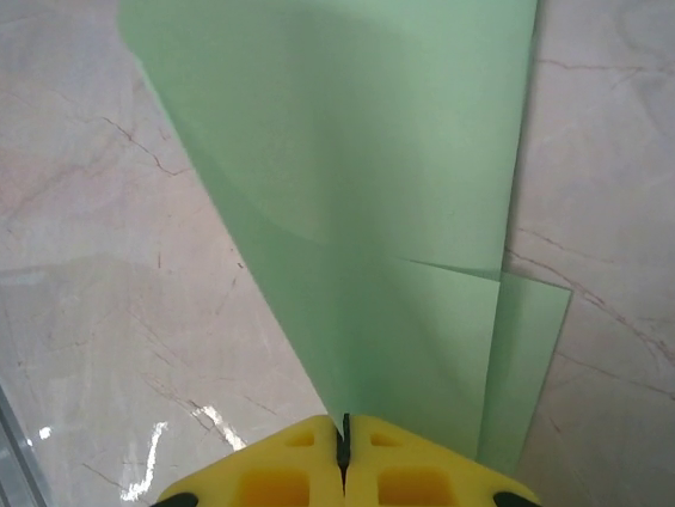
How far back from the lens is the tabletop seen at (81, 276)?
18.7 cm
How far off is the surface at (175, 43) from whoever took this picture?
15.4 cm
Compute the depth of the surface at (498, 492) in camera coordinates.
6.1 cm
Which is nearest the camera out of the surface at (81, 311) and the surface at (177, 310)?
the surface at (177, 310)
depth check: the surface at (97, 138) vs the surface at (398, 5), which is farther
the surface at (97, 138)
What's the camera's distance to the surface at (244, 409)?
12.6 cm
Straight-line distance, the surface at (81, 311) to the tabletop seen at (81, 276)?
1.4 cm
